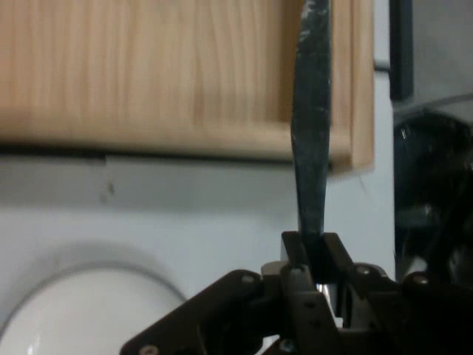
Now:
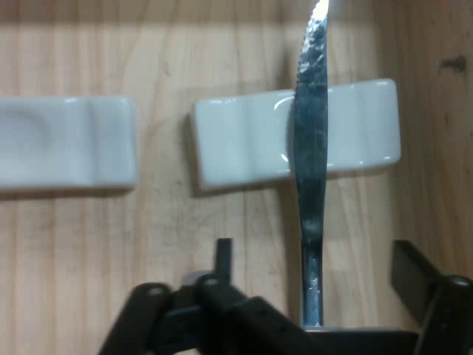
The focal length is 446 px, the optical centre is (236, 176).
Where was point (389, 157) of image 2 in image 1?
out of view
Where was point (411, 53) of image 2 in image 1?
out of view
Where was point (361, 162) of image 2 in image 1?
out of view
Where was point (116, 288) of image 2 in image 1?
[123, 28]
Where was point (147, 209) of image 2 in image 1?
out of view
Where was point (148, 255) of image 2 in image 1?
[142, 14]
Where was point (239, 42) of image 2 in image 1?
out of view
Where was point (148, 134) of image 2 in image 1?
out of view
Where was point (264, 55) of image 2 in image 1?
out of view
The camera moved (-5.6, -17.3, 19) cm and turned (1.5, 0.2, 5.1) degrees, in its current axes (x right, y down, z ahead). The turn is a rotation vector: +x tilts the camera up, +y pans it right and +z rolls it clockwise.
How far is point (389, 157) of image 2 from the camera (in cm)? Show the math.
In image 1: out of view, so can't triangulate
Estimated depth ≈ 24.1 cm
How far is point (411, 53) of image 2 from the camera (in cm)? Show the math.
In image 1: out of view, so can't triangulate
Estimated depth ≈ 26.0 cm
